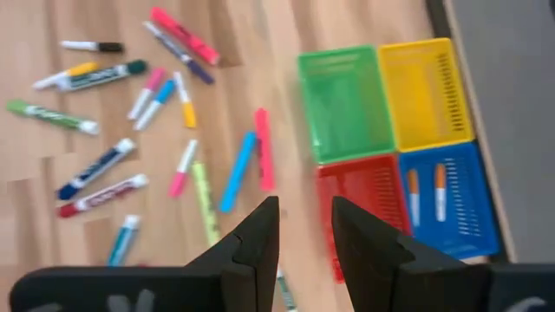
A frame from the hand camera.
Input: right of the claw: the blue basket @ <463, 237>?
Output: Yes
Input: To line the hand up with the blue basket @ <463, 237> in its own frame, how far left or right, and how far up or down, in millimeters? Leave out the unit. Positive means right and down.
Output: [+266, +203]
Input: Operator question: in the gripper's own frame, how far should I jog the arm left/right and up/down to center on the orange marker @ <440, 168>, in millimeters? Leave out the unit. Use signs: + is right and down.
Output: [+237, +111]
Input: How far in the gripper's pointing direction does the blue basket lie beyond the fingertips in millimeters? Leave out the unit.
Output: 255
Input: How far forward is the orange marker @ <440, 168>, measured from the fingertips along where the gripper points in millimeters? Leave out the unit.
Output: 302
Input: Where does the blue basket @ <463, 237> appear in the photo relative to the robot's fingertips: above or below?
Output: Below
